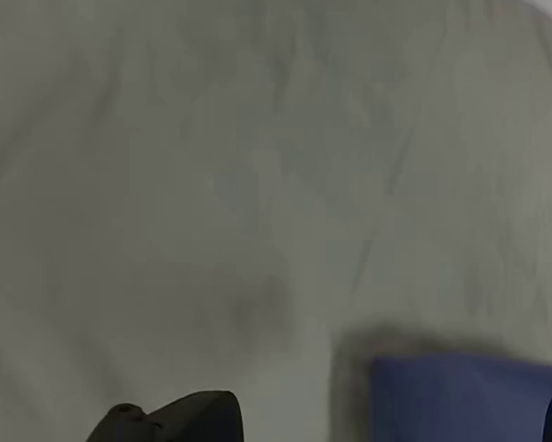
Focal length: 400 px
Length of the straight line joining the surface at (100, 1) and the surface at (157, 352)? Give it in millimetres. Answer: Around 332 millimetres.
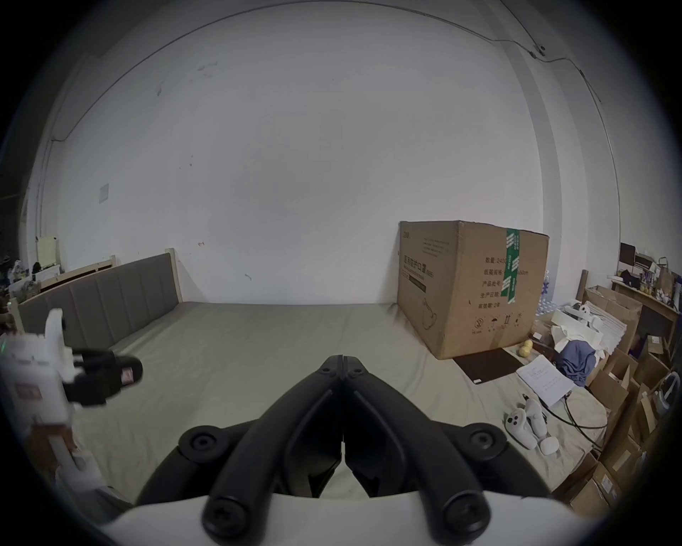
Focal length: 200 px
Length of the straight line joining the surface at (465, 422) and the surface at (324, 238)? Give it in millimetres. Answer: Around 1060 millimetres.
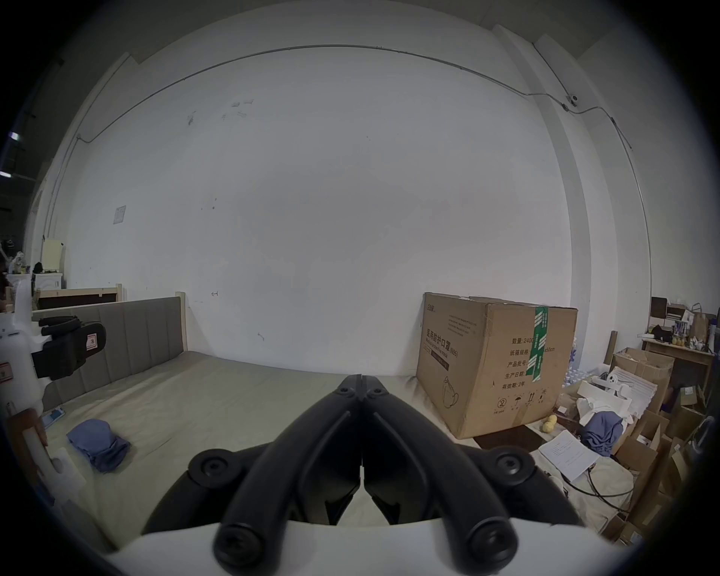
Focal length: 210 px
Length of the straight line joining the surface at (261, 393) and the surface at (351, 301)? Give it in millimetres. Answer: Around 658 millimetres.
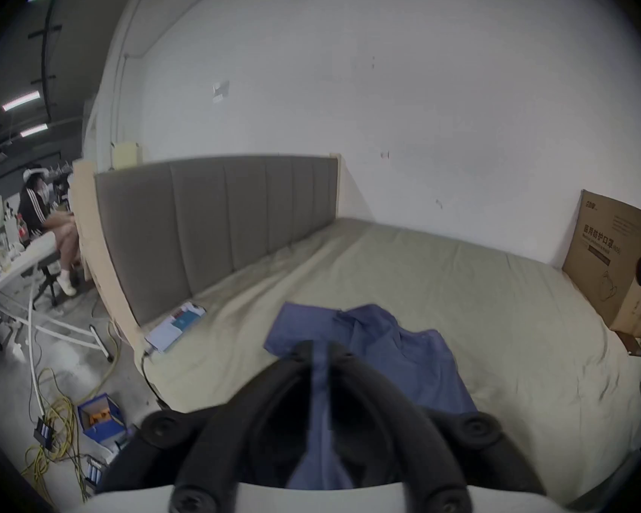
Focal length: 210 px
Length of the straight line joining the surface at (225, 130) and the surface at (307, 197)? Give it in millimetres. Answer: Around 1204 millimetres.
